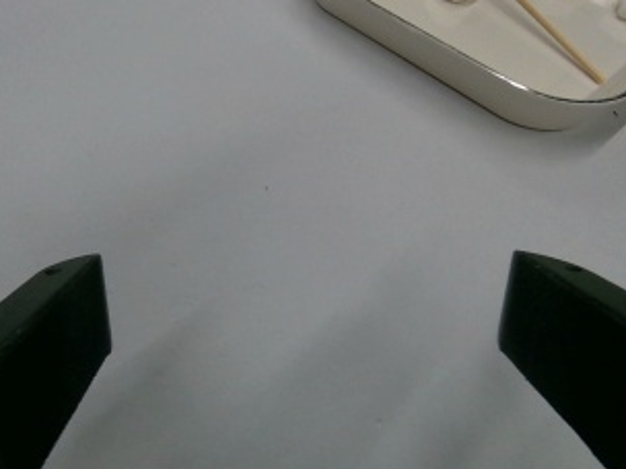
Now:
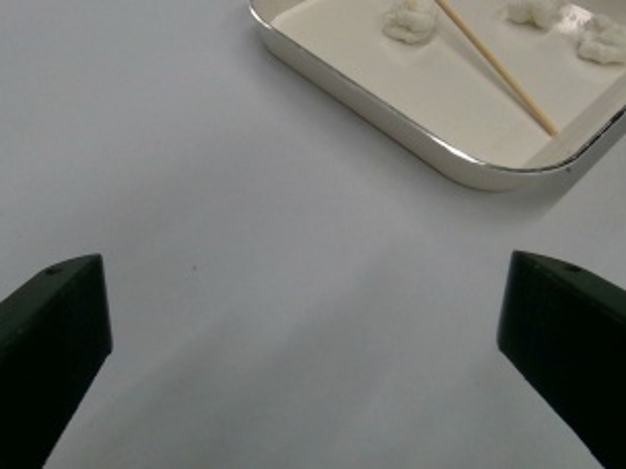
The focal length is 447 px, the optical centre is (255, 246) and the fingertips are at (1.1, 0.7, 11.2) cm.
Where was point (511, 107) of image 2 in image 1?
[560, 60]
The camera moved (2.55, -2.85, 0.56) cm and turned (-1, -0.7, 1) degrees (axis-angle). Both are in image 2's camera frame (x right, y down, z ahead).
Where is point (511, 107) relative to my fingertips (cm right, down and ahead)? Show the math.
Same point in image 1: (560, 60)
Lens distortion: small
With the camera's turn undone = (560, 60) rotated by (1, 0.7, -1) degrees = (567, 44)
Shift in y = 44 - 107 = -63 px
Pixels from centre = 44 - 246 = -202 px
Depth = (focal length × move down - pixels from centre × move ahead) / shift = (447 × (-2.85) - (-202) × 0.56) / (-63) = (-1273.95 - (-113.12)) / (-63) = -1160.83 / (-63) = 18.4 cm
Right of the camera ≈ 10.7 cm
Down from the camera ≈ -5.7 cm
From the fingertips = (right, down, depth) - fingertips = (10.7, -5.7, 18.4) - (1.1, 0.7, 11.2) = (9.6, -6.4, 7.2) cm
If I closed now, would that point be between the fingertips? no
